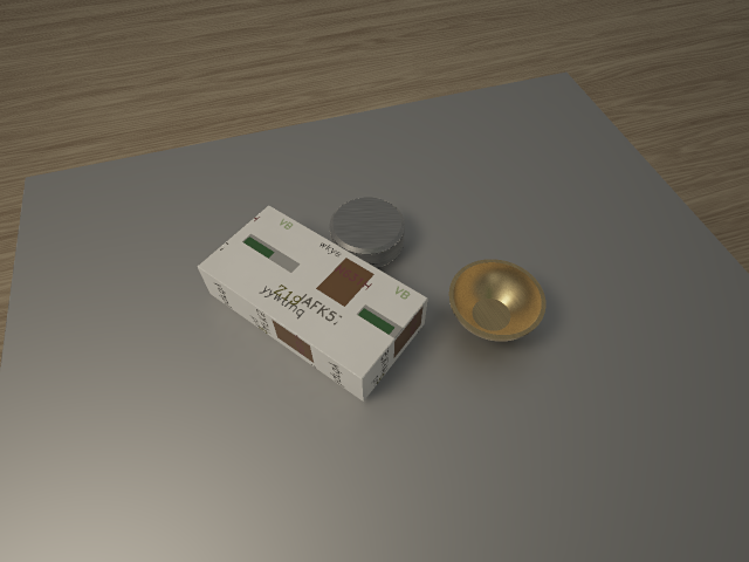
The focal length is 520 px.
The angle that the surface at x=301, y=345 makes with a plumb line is 1 degree.
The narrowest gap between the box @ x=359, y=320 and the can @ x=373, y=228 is 0.012 m.
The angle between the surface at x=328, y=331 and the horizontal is 0 degrees.
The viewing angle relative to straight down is 36 degrees.
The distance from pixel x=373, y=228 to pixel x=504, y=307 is 0.165 m.
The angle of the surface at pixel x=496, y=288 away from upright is 46 degrees.
